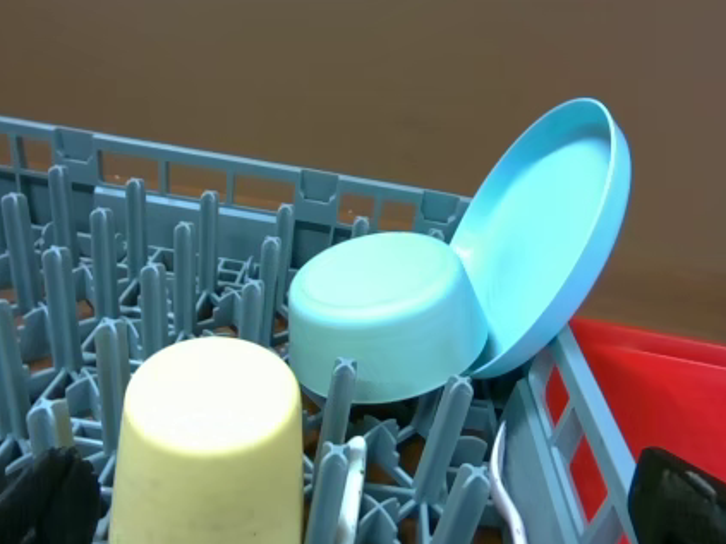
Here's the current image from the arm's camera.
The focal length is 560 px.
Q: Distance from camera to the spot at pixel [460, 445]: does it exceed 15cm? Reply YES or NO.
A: YES
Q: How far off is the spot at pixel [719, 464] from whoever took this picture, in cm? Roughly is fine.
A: 36cm from the camera.
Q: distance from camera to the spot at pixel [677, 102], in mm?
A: 545mm or so.
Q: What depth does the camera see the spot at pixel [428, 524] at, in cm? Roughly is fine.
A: Roughly 27cm.
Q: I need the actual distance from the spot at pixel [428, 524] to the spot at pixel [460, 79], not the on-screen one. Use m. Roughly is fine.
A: That's roughly 0.41m.
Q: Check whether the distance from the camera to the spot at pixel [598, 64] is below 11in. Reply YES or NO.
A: NO
